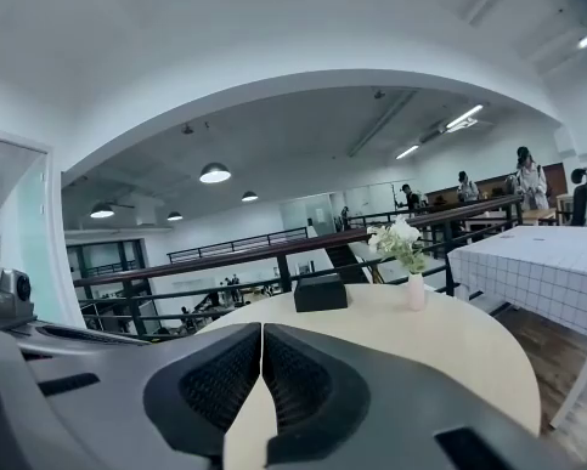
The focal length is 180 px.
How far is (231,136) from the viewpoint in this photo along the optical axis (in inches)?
126.05

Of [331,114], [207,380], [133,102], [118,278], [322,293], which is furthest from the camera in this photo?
[331,114]

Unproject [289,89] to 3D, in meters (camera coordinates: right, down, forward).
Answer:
(0.004, -0.959, 1.033)

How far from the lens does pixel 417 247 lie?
557mm

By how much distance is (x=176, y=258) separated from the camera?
4.940 m

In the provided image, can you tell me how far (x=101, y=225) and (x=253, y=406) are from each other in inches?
201.84

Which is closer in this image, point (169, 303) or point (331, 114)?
point (331, 114)

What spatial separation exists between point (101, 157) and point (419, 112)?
17.331 ft

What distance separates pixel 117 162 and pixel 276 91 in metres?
3.539

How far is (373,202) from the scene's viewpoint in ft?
16.264

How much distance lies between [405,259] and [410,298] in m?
0.129

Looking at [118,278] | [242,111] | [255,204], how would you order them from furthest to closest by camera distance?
[255,204], [242,111], [118,278]

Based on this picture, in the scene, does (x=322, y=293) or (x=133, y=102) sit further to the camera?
(x=133, y=102)

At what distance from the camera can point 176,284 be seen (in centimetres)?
502.8

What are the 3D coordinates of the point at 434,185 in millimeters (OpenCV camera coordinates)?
(3687, -1272, 4220)

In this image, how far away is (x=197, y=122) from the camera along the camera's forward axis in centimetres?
246.3

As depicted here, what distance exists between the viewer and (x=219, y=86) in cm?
89.4

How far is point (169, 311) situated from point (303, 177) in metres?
5.413

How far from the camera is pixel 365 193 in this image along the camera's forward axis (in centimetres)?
498.5

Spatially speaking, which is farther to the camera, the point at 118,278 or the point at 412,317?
the point at 118,278

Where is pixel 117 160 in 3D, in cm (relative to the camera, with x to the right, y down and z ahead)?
(-327.2, -144.9, 239.5)

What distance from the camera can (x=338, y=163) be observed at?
496.7cm

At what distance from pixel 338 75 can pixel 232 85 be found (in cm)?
67.7
